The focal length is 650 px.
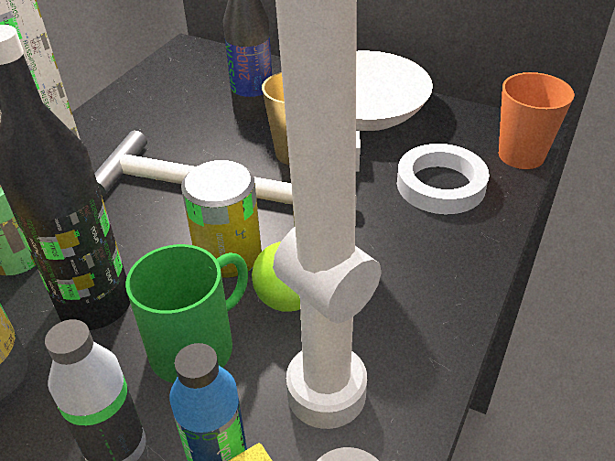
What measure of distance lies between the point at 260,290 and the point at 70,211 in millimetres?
192

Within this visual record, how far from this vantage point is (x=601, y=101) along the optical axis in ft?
7.996

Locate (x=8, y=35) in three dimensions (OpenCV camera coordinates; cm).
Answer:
(-21.9, -14.3, 47.9)

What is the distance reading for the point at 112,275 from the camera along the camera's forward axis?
63.6 centimetres

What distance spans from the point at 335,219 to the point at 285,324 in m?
0.265

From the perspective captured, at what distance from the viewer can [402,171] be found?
0.799m

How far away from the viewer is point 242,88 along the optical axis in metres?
0.894

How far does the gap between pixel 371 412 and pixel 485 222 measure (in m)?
0.294

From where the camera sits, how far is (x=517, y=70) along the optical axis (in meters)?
0.933

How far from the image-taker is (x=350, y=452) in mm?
536

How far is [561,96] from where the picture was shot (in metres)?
0.808

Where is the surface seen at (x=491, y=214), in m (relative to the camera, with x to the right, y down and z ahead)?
(0.221, -0.019, 0.774)

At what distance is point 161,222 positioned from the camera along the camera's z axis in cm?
77.5

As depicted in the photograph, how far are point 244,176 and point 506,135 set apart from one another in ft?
1.179

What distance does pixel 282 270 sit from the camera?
18.79 inches

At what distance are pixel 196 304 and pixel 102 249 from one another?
0.126m

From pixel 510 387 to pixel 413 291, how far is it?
38.51 inches

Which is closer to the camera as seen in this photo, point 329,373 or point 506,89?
point 329,373

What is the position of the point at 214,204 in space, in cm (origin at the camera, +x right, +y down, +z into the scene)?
(-9.0, -2.5, 63.2)
